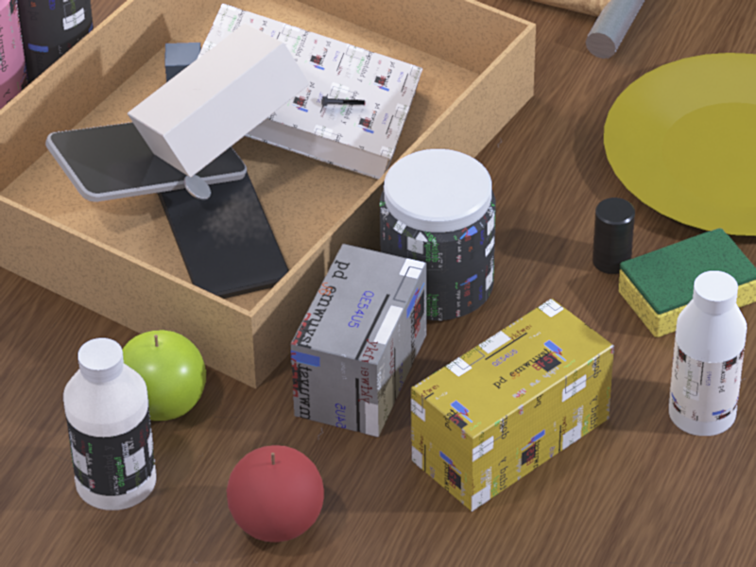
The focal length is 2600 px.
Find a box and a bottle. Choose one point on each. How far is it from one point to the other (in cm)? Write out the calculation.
Box: pixel (359, 339), depth ~ 185.7 cm
Bottle: pixel (109, 429), depth ~ 178.8 cm
Offset across the image ~ 18.2 cm
Depth offset = 185.7 - 178.8 = 6.9 cm
Distance = sqrt(offset across the image**2 + depth offset**2) = sqrt(18.2**2 + 6.9**2) = 19.5 cm
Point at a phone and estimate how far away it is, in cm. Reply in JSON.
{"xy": [127, 163], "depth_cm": 202.8}
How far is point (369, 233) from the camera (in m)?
1.995
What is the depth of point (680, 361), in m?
1.854
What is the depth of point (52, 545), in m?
1.824
